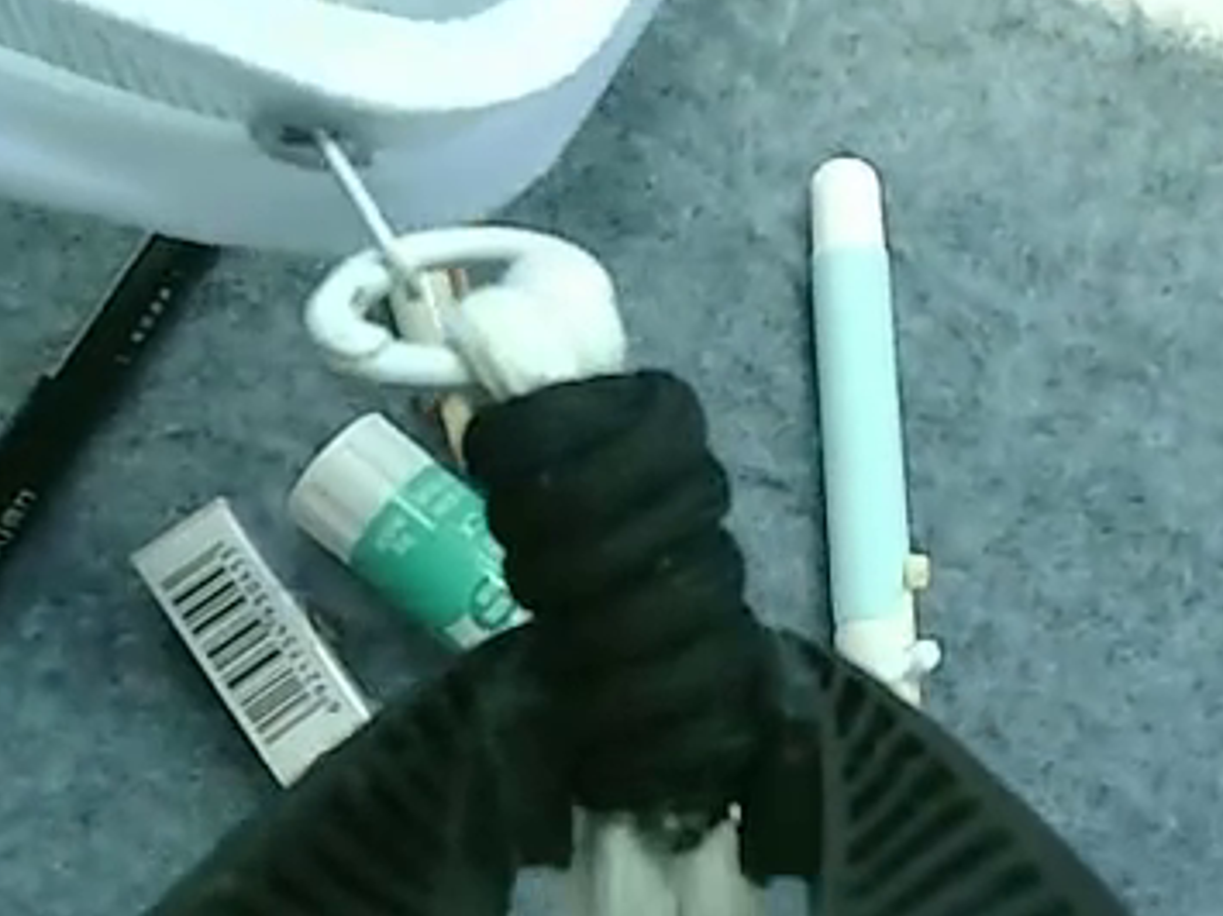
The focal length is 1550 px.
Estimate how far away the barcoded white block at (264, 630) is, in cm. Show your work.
Actual span ≈ 1.6 cm
Edge pixels: (203, 673), (300, 606)
Apparent span = √((300 - 203)² + (673 - 606)²) = 118 px
Depth = focal length · actual span / apparent span = 1550 · 1.6 / 118 = 21.0 cm
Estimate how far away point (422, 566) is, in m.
0.218
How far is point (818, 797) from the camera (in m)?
0.110
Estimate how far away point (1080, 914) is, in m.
0.094
